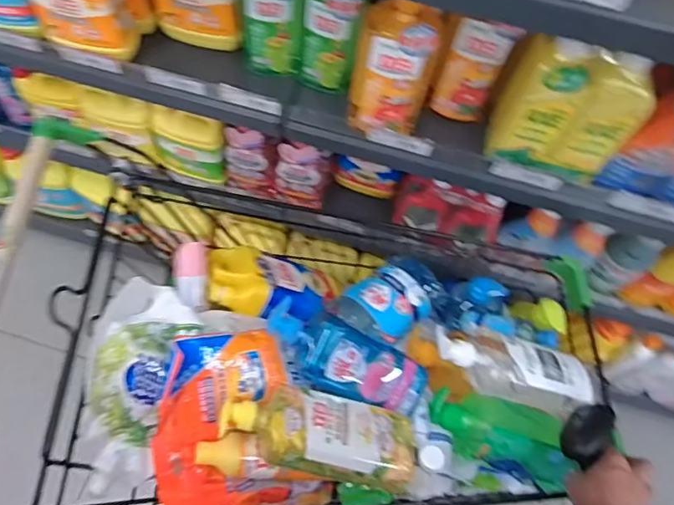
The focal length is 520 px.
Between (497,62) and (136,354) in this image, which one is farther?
(497,62)

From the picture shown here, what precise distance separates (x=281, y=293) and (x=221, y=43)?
1.493ft

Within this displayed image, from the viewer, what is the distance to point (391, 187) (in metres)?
1.189

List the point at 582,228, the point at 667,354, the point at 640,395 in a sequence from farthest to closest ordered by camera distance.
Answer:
the point at 640,395
the point at 667,354
the point at 582,228

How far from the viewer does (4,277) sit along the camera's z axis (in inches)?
24.24

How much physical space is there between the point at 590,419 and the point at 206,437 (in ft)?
1.718

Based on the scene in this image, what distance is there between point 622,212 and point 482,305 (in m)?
0.268

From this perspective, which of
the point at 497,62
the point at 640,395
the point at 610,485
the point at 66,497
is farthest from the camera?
the point at 640,395

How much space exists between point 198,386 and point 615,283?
861 millimetres

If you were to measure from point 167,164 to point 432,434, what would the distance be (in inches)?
30.81

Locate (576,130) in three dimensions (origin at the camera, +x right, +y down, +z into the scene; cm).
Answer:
(34.6, -17.7, 76.2)

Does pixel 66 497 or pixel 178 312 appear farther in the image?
pixel 178 312

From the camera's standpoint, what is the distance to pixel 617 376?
149.4 centimetres

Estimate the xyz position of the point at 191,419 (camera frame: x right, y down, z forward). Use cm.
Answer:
(-19.1, 21.8, 68.3)

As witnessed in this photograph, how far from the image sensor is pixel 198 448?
0.689 meters

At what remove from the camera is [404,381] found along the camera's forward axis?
0.752m

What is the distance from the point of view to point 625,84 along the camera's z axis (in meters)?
0.687

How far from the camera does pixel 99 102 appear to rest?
1036mm

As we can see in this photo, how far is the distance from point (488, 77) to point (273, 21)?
13.87 inches

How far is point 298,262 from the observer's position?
40.03 inches

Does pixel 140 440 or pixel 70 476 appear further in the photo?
pixel 140 440

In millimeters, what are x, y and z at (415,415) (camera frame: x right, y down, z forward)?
(109, 229, 753)

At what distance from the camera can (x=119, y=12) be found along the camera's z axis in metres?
0.801
